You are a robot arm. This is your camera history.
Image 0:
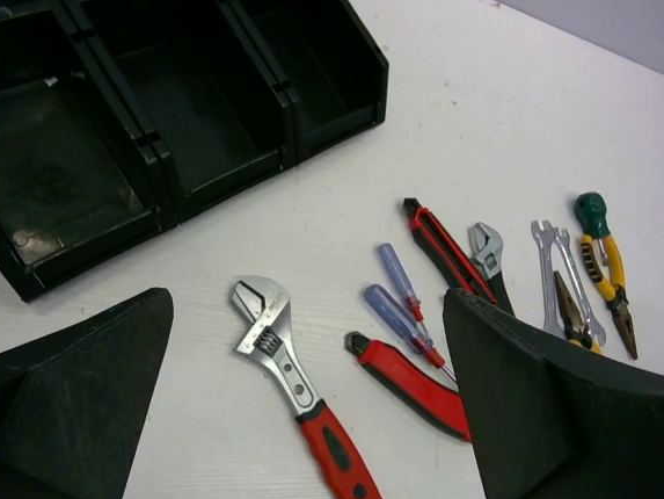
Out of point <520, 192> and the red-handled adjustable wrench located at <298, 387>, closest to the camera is the red-handled adjustable wrench located at <298, 387>.
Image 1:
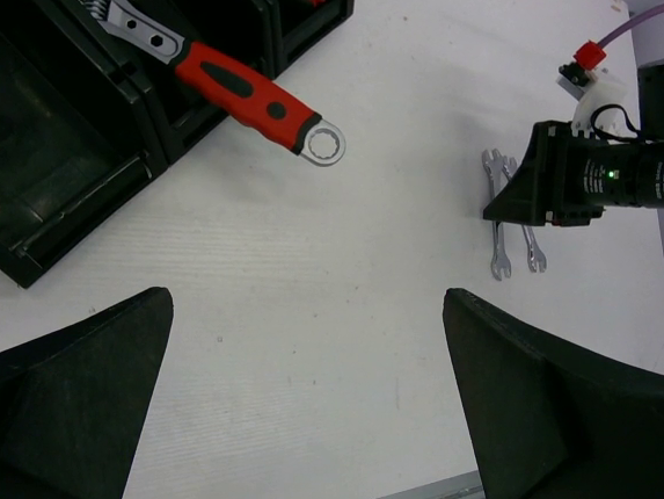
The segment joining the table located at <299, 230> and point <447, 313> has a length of 0.258 metres.
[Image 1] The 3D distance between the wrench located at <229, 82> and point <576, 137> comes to 0.315 metres.
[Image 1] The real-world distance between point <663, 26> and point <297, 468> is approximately 0.944 metres.
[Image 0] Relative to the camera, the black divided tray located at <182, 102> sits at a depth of 0.415 metres.
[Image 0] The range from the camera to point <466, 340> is 0.128 metres.
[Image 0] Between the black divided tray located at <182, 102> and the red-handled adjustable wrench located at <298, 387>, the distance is 0.277 metres.
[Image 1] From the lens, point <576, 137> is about 0.416 metres away.
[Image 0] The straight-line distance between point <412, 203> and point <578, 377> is 0.413 metres.
